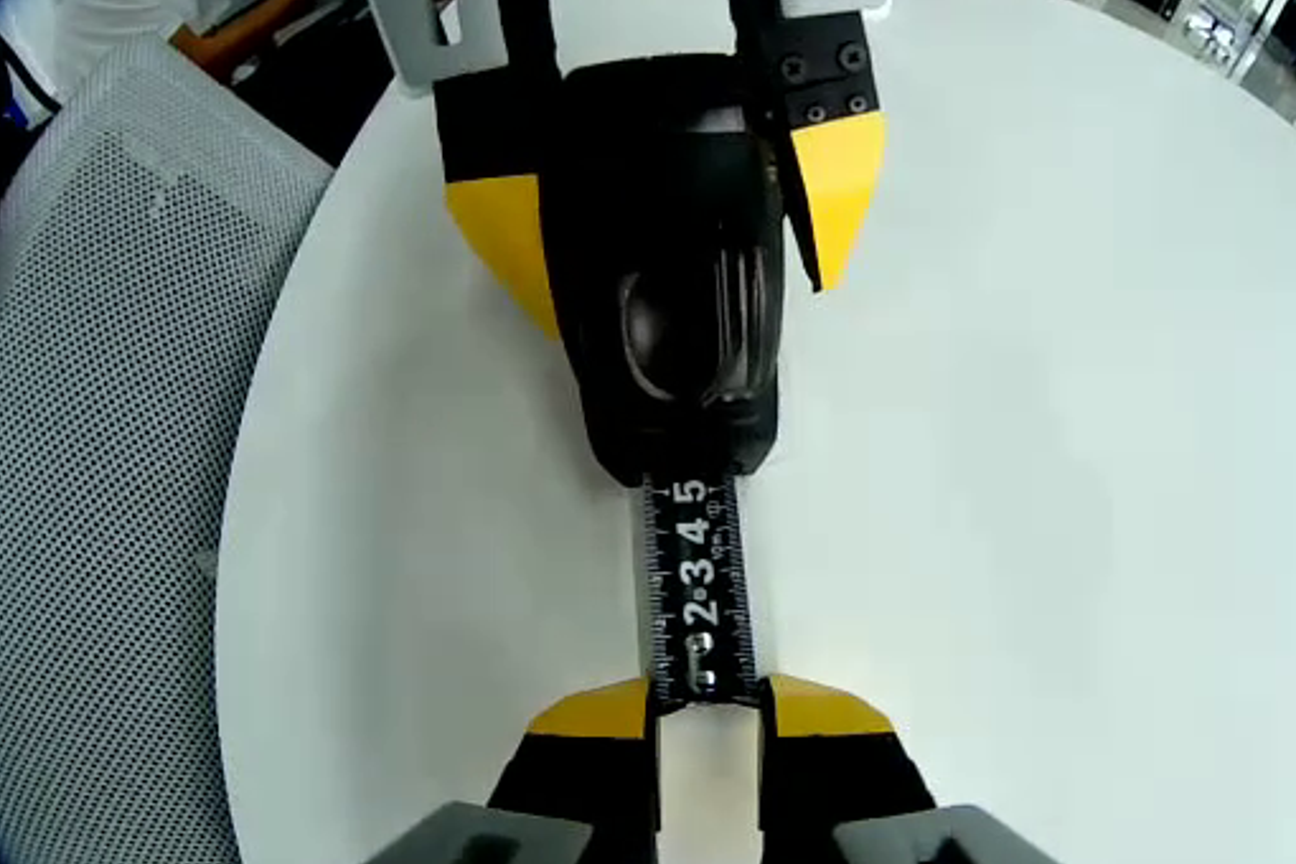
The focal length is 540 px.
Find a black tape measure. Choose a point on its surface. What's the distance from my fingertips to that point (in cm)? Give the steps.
Where the fingertips would meet: pixel (730, 676), depth ≈ 12.5 cm
Black tape measure: pixel (702, 659), depth ≈ 11.2 cm
Forward = object depth - fingertip depth = 11.2 - 12.5 = -1.3 cm
Right of the fingertips ≈ -0.7 cm
Down from the fingertips ≈ -1.1 cm
Total distance = sqrt(forward^2 + right^2 + down^2) = sqrt((-1.3)^2 + (-0.7)^2 + (-1.1)^2) = 1.8 cm
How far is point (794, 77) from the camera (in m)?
0.086
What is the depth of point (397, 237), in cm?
18.3
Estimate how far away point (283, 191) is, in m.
0.187
